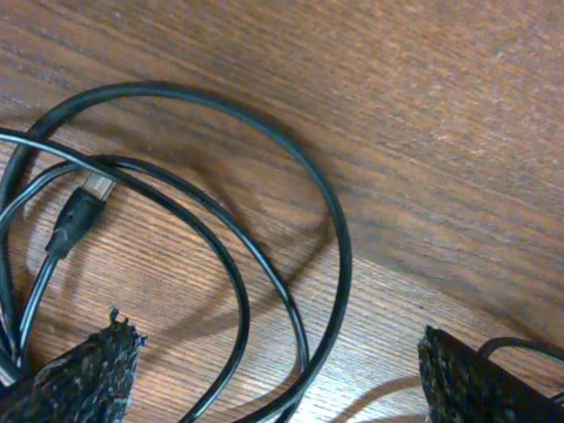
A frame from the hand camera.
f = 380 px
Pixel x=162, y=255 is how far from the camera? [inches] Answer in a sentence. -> From where the picture was taken, pixel x=162, y=255 is about 4.9 inches away.
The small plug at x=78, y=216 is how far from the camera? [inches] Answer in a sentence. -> From where the picture was taken, the small plug at x=78, y=216 is about 4.6 inches away.
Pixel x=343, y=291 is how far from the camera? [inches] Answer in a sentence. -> From where the picture was taken, pixel x=343, y=291 is about 5.1 inches away.
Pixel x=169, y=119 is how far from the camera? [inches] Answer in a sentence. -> From where the picture was taken, pixel x=169, y=119 is about 4.7 inches away.
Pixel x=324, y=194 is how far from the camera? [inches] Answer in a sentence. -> From where the picture was taken, pixel x=324, y=194 is about 4.9 inches away.
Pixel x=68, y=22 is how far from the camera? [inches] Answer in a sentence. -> From where the picture was taken, pixel x=68, y=22 is about 4.4 inches away.
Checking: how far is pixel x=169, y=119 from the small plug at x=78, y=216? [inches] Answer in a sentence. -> As the crow flies, pixel x=169, y=119 to the small plug at x=78, y=216 is 1.6 inches.
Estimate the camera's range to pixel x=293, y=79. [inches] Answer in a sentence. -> From the look of it, pixel x=293, y=79 is 4.8 inches from the camera.
